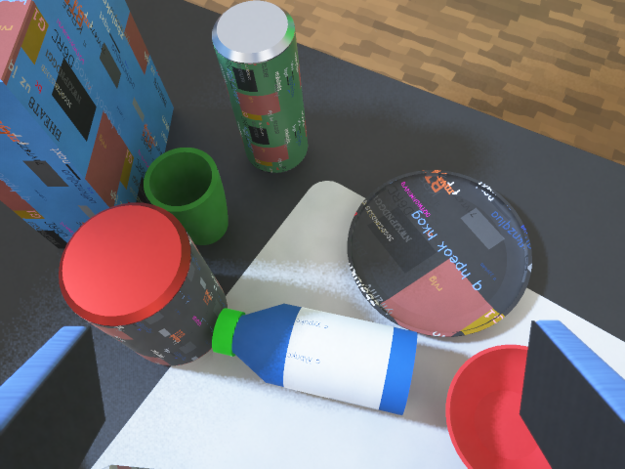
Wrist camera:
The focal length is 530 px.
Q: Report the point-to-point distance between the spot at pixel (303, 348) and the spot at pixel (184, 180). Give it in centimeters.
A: 16.2 cm
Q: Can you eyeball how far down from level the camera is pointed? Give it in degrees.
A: 64°
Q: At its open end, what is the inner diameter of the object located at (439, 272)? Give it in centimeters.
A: 12.9 cm
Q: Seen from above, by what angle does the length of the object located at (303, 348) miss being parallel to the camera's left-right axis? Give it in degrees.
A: 14°
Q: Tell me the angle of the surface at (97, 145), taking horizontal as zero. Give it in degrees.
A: 90°
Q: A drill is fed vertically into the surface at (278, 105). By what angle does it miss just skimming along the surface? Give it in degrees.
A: 0°
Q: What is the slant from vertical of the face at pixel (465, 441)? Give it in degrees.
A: 38°
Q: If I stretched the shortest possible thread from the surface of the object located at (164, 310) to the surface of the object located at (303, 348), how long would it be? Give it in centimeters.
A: 0.4 cm
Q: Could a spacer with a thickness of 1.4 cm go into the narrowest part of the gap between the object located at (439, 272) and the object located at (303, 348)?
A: No
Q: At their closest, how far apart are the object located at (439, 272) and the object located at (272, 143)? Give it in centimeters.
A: 6.6 cm
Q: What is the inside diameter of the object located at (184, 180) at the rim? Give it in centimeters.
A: 4.3 cm
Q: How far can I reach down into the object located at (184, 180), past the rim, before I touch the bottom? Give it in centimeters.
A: 6.7 cm
